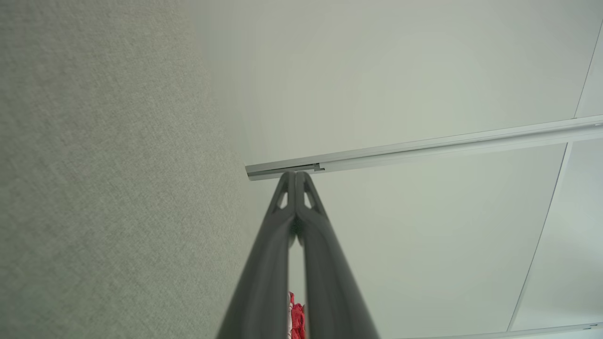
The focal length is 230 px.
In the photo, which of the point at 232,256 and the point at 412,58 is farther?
the point at 412,58

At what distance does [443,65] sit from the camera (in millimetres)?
595

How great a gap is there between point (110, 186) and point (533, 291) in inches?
54.22

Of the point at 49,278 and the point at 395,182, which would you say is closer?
the point at 49,278

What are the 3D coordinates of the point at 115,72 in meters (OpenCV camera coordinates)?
(-0.150, -0.073, 0.182)

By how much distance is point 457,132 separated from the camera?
66.7 cm

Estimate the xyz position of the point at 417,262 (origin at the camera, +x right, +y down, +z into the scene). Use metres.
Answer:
(0.452, 0.392, 0.884)

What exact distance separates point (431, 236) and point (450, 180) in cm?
23.1

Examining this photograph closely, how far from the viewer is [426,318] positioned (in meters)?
1.020

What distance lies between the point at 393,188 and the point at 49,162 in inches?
30.77

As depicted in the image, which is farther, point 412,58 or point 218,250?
point 412,58

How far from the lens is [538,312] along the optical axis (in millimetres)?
927

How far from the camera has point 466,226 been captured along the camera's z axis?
2.594 ft

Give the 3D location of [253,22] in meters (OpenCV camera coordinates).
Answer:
(-0.120, -0.357, 0.588)

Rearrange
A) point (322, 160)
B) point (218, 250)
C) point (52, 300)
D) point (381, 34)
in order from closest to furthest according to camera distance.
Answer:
point (52, 300)
point (218, 250)
point (381, 34)
point (322, 160)

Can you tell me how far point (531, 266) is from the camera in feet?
2.706

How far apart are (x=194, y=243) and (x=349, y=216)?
2.153ft

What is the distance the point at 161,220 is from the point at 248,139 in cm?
53.6

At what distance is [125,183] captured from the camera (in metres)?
0.176

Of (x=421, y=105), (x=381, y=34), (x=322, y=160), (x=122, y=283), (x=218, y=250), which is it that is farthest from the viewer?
(x=322, y=160)

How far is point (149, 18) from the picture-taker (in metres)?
0.233

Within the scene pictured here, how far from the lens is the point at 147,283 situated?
0.181 meters

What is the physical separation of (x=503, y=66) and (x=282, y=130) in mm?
617
